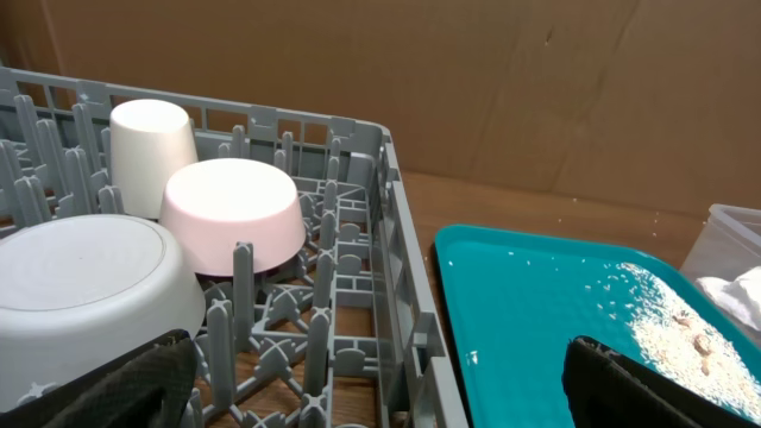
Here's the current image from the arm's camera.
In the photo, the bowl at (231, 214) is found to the left of the gripper.
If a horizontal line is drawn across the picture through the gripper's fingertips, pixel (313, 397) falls below it.
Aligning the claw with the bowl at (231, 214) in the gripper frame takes 11 cm left and 5 cm down.
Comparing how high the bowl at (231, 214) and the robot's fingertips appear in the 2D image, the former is higher.
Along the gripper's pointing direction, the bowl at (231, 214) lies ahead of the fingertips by 17 cm.
